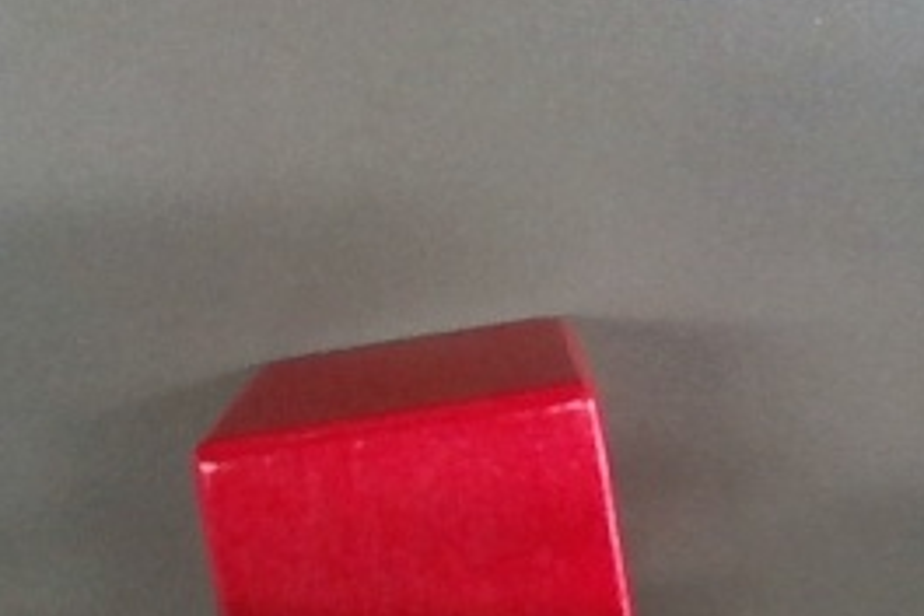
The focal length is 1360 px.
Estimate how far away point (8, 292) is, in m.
0.207
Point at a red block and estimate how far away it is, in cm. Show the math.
Location: (425, 565)
Opposite edges: (217, 610), (621, 542)
Size in the image = sqrt((621 - 217)^2 + (610 - 542)^2) = 410 px
Actual size: about 4.9 cm
Depth = focal length * actual size / size in the image = 1360 * 4.9 / 410 = 16.3 cm
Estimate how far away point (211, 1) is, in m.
0.204
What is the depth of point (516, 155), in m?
0.205
